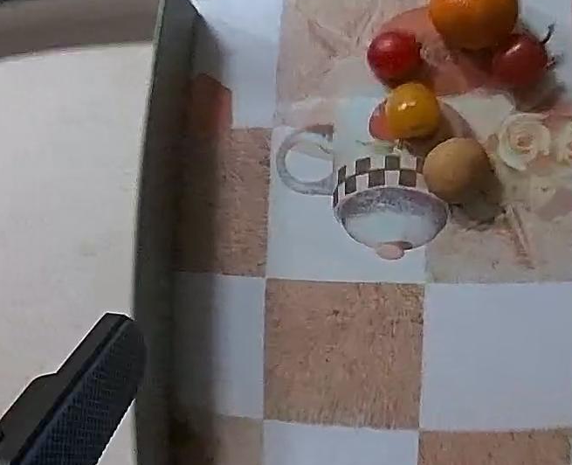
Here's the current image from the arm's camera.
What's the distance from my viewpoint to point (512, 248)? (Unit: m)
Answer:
approximately 0.202 metres
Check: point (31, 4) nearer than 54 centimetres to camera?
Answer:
yes
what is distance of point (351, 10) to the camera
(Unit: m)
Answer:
approximately 0.221 metres
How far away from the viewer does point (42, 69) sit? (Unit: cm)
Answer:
approximately 25.8 centimetres
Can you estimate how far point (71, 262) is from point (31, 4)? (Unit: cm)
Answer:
approximately 12.7 centimetres
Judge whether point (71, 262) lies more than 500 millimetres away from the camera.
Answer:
no
